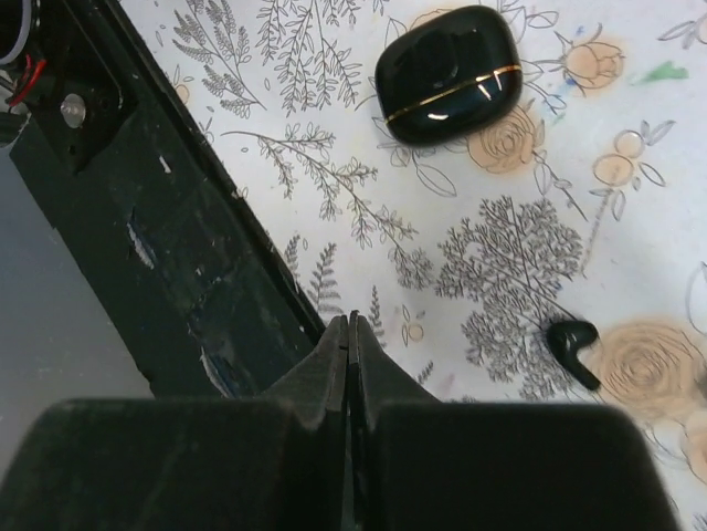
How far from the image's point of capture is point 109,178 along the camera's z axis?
263mm

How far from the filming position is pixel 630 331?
0.540 ft

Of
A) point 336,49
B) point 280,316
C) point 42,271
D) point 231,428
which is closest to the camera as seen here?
point 231,428

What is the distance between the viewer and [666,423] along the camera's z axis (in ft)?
0.538

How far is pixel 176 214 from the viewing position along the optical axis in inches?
9.73

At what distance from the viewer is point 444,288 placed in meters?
0.190

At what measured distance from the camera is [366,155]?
0.196 meters

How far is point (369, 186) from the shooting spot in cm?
19.7

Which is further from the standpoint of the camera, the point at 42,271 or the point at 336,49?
the point at 42,271

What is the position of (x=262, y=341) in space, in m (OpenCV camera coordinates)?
(-0.050, 0.038, 0.236)

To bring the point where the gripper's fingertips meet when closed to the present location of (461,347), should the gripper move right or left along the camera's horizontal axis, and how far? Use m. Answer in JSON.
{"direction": "right", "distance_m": 0.049}

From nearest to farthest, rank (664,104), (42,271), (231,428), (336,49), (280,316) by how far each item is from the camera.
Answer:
(231,428) < (664,104) < (336,49) < (280,316) < (42,271)

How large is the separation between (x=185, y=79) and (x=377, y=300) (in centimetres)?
15.5

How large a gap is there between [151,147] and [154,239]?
53 millimetres

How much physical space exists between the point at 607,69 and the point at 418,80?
68 mm

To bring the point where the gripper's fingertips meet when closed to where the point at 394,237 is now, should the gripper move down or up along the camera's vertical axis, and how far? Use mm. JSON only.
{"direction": "up", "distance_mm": 34}

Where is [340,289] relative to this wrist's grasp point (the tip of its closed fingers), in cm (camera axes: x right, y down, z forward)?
(-0.5, -1.0, 6.1)

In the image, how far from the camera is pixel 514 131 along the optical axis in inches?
6.71

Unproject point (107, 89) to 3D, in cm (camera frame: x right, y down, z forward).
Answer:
(-14.1, -10.4, 24.6)

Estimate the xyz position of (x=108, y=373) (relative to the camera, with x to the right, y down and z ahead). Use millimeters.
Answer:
(-164, 69, 288)

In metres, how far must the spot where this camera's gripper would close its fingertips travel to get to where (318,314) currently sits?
0.070

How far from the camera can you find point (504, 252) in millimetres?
179

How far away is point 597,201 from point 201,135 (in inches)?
7.56

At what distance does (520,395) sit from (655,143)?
10.9cm

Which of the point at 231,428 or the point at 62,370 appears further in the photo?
the point at 62,370

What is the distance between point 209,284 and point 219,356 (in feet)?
0.136

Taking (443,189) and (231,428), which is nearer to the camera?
(231,428)
